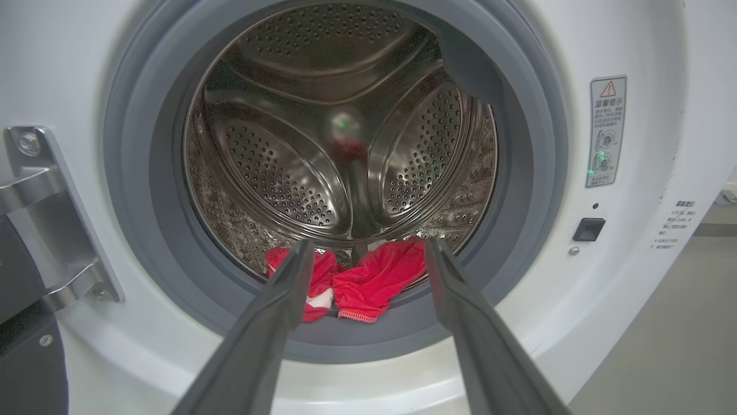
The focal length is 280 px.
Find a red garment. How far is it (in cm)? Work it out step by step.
Position in the image: (367, 284)
Endpoints: (366, 255), (393, 296)
Span in pixels = √((393 - 366)² + (296 - 255)²) = 49 px
Real span ≈ 5.9 cm
Depth = focal length × real span / span in pixels = 280 × 5.9 / 49 = 33.7 cm
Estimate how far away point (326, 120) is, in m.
0.477
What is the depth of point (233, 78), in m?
0.412
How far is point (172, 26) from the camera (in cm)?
13.6
